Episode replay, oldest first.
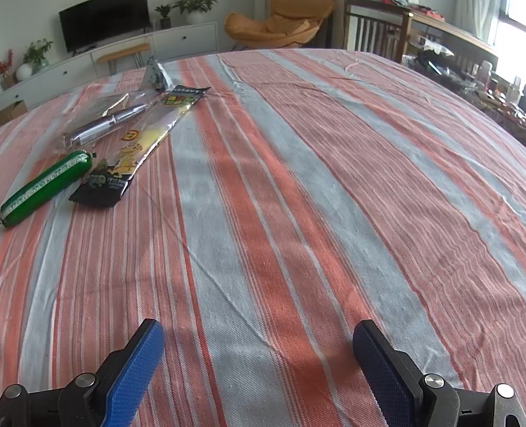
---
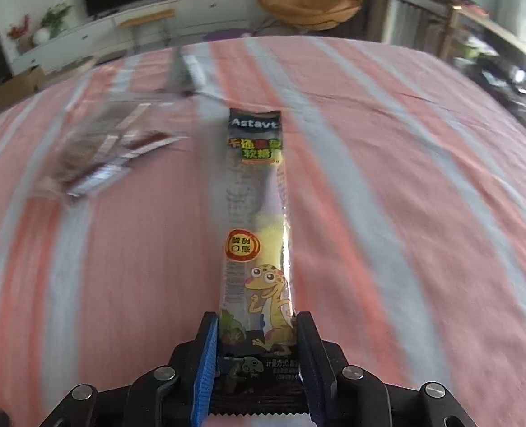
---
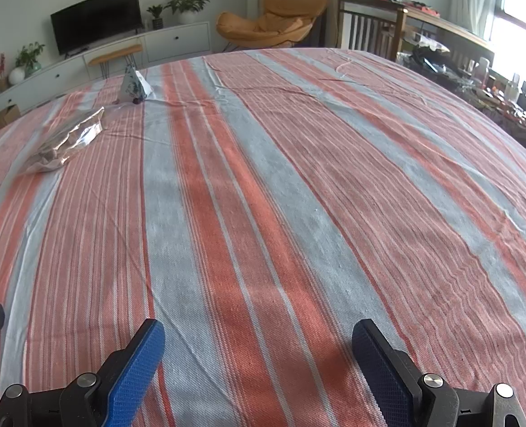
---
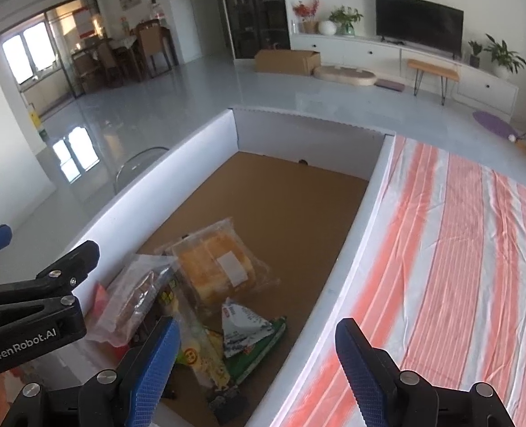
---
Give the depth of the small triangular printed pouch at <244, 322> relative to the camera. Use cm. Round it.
26 centimetres
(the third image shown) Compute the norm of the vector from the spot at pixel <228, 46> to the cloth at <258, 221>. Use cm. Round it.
275 centimetres
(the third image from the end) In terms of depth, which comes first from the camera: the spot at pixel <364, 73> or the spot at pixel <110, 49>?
the spot at pixel <364, 73>
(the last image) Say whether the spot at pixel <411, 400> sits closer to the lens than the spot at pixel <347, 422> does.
yes
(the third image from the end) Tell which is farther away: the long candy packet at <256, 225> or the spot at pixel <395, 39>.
the spot at pixel <395, 39>
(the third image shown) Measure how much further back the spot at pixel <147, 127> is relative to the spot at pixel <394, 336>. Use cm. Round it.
15 centimetres
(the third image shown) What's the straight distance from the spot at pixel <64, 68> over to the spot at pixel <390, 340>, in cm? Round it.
298 centimetres
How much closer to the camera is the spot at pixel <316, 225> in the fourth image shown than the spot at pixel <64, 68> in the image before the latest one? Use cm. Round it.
148 centimetres
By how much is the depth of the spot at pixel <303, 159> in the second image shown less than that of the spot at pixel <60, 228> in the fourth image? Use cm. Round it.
125 centimetres
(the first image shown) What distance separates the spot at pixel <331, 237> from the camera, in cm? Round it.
16 centimetres
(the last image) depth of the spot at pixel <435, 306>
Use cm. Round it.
28 centimetres
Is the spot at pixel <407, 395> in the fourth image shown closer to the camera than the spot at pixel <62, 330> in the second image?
yes
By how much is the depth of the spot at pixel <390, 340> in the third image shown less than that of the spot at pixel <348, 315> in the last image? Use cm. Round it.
18 centimetres
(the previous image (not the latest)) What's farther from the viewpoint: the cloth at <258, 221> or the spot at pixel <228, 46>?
the spot at pixel <228, 46>
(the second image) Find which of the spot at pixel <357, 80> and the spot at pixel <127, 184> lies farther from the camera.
the spot at pixel <357, 80>
